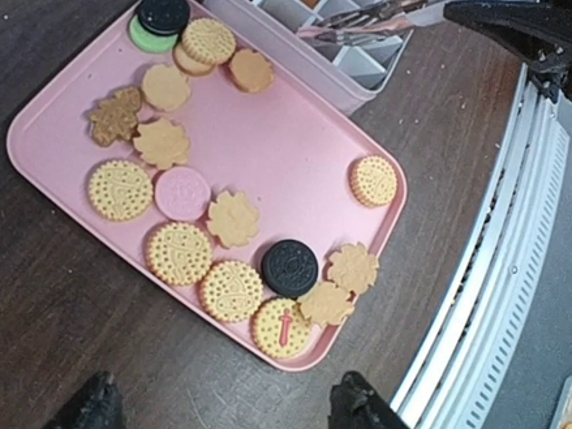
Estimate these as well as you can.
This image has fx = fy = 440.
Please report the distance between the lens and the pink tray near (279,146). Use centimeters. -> 37.7 centimeters
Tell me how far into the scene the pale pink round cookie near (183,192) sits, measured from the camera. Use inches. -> 13.2 inches
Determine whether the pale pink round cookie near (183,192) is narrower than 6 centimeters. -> yes
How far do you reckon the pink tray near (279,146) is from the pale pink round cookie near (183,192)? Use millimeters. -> 97 millimeters
